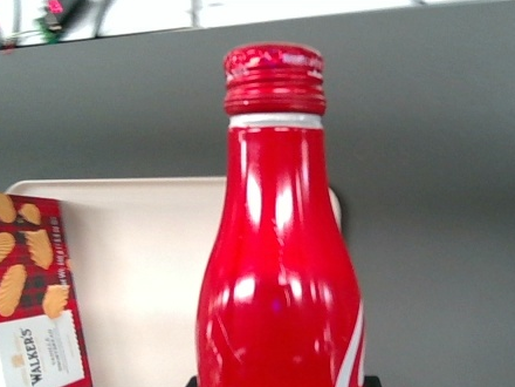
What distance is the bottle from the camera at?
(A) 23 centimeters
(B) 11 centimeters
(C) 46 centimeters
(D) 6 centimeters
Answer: (B)
